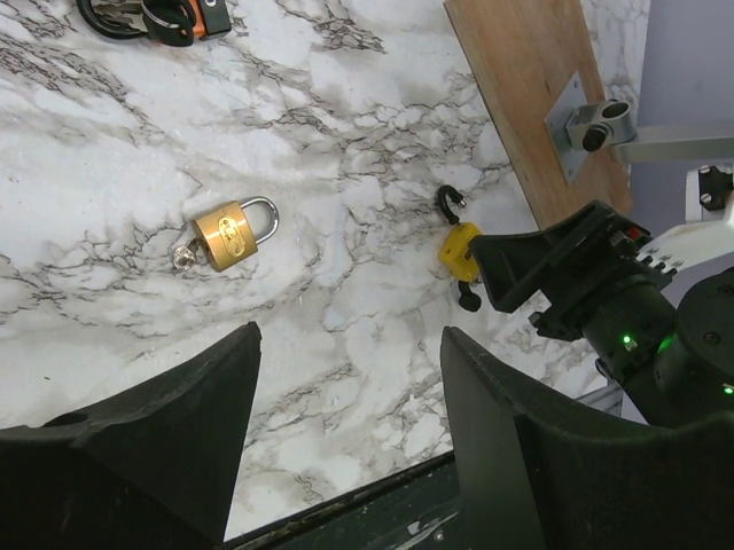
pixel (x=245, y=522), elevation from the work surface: 0.000 metres.
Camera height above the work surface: 0.285 metres.
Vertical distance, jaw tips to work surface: 0.172 metres.
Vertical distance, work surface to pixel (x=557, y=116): 0.016 metres.
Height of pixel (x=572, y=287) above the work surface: 0.147 metres.
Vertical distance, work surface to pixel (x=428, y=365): 0.000 metres.
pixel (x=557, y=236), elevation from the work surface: 0.138 metres.
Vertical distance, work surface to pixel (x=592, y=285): 0.162 metres.
